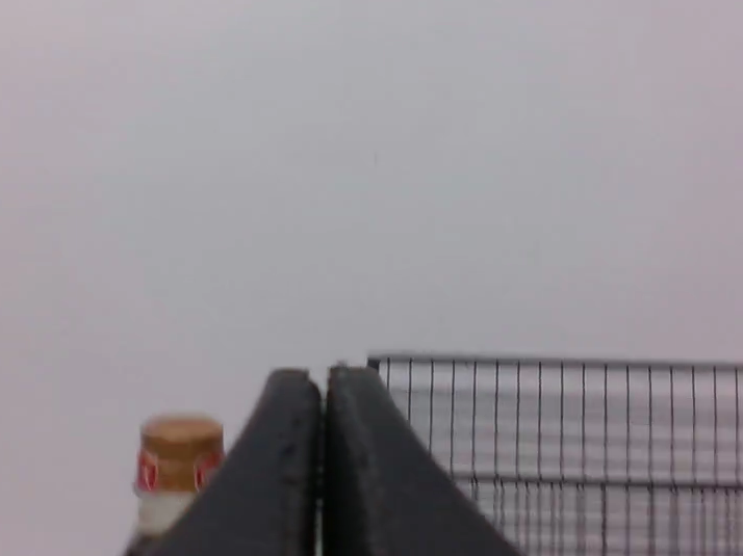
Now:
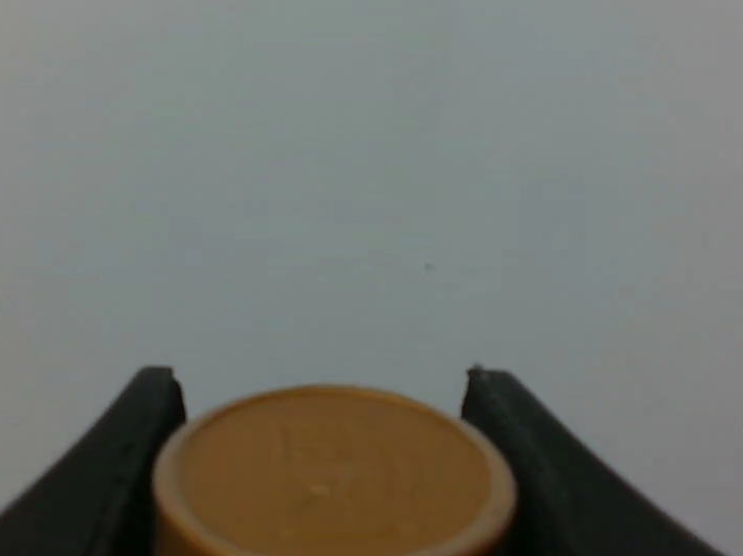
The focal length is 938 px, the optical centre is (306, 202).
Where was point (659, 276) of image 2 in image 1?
[514, 84]
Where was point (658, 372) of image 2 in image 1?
[521, 150]
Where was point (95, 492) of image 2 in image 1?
on the gripper
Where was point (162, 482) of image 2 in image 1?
on the gripper
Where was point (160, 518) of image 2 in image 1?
on the gripper
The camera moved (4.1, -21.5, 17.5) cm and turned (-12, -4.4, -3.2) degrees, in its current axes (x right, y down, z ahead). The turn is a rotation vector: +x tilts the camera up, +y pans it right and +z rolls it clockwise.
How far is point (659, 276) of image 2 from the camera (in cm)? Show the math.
Same point in image 1: (514, 84)
Lens distortion: small
Corrected for the turn = (514, 84) rotated by (12, 4.4, 3.2) degrees = (616, -114)
Shift in y = -114 - 276 = -390 px
Pixels from centre = -114 - 202 = -316 px
Depth = (focal length * move down - pixels from centre * move ahead) / shift = (938 * (-21.5) - (-316) * 17.5) / (-390) = (-20167 - (-5530)) / (-390) = -14637 / (-390) = 37.5 cm
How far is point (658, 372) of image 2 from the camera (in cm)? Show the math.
Same point in image 1: (521, 150)
Lens distortion: small
Corrected for the turn = (521, 150) rotated by (12, 4.4, 3.2) degrees = (616, -41)
Shift in y = -41 - 372 = -413 px
Pixels from centre = -41 - 202 = -243 px
Depth = (focal length * move down - pixels from centre * move ahead) / shift = (938 * (-21.5) - (-243) * 17.5) / (-413) = (-20167 - (-4252.5)) / (-413) = -15914.5 / (-413) = 38.5 cm
